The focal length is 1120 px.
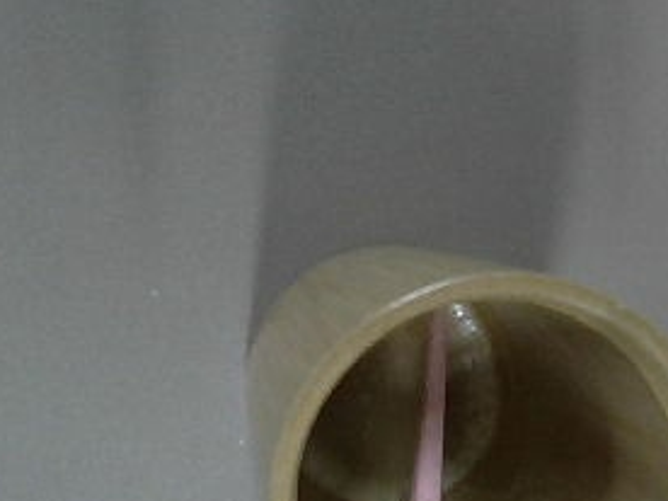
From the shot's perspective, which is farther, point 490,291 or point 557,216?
point 557,216

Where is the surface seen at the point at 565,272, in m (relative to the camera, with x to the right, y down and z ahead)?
(0.066, 0.007, 0.327)

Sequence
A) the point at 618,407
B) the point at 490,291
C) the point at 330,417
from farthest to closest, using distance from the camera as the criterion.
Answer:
the point at 330,417 → the point at 618,407 → the point at 490,291

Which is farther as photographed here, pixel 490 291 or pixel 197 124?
pixel 197 124

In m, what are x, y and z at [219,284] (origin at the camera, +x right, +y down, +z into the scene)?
(-0.032, 0.010, 0.314)

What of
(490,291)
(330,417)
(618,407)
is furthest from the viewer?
(330,417)

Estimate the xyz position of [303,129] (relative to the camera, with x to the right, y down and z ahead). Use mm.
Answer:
(-9, -34, 315)

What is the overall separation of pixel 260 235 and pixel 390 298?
0.125 meters

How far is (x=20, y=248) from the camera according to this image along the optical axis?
0.307 m

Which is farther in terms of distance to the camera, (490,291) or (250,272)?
(250,272)

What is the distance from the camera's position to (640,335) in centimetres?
19.4

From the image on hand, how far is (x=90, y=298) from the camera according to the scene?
31.0 centimetres

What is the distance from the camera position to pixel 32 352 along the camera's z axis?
1.013 ft

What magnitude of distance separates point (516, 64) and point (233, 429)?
0.130m

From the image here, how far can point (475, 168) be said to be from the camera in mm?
322

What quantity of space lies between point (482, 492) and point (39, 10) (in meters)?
0.176

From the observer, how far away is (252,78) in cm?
31.3

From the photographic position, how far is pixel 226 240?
314 mm

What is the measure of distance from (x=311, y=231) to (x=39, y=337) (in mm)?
82

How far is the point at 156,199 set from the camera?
0.311m

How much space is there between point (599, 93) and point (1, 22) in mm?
167

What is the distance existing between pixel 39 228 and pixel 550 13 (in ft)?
0.506

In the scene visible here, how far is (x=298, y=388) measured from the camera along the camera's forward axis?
192 mm
